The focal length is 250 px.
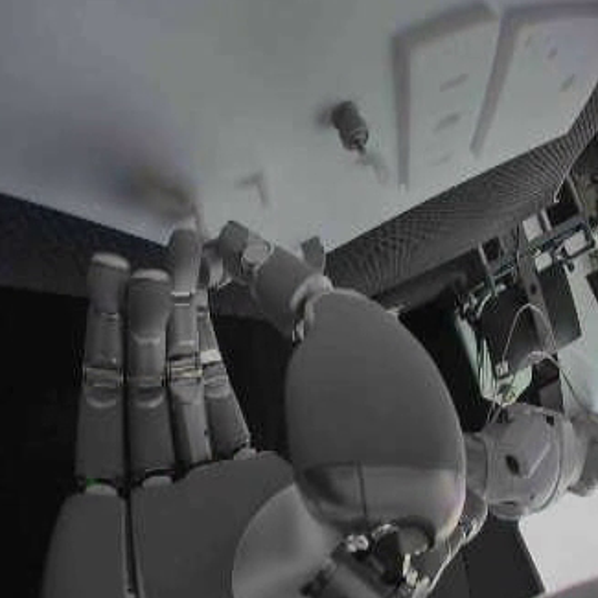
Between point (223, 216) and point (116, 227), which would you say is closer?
point (116, 227)

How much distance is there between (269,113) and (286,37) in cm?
3.0

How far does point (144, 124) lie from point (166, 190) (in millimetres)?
38

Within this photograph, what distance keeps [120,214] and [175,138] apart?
5.2 cm

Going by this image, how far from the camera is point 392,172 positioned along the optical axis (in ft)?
0.566

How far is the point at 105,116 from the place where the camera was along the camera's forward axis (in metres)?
0.064

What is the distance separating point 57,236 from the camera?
0.097 metres

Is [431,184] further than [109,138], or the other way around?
[431,184]

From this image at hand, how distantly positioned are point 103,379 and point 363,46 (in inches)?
5.75

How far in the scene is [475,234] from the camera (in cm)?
44.2

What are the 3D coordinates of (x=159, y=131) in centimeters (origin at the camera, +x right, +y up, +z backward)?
(-5.5, 5.7, -8.2)

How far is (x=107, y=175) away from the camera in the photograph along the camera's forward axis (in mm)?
85

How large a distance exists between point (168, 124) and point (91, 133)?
0.105 ft

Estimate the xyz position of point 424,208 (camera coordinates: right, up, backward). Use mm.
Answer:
(143, 81, -258)

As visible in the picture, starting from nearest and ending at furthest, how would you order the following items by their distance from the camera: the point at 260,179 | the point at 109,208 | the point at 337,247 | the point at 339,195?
the point at 109,208
the point at 260,179
the point at 339,195
the point at 337,247

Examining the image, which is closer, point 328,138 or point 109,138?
point 109,138

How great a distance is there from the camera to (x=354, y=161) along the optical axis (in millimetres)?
148

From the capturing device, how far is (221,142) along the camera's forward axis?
0.334 ft

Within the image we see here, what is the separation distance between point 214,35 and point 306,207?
0.401 ft

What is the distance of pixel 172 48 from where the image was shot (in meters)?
0.058

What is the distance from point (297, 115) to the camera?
0.104 m

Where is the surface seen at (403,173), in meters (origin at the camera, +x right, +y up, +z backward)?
(0.081, 0.075, -0.172)

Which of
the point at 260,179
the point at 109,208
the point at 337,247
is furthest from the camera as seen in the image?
the point at 337,247
